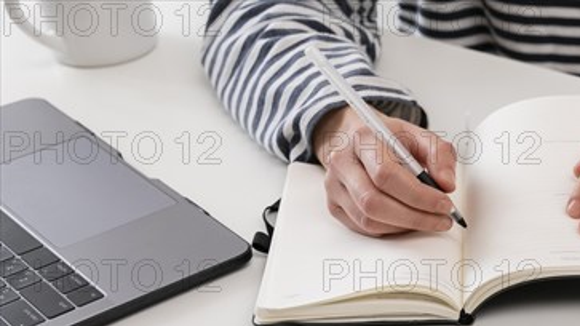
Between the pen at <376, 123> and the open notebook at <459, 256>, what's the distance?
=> roughly 11.8 cm
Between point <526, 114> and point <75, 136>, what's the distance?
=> roughly 32.4 cm
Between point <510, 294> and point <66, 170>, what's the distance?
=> roughly 34.1 cm
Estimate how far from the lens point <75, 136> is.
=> roughly 136.5 cm
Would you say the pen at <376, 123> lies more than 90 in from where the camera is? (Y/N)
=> N
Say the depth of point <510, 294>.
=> roughly 118.9 cm
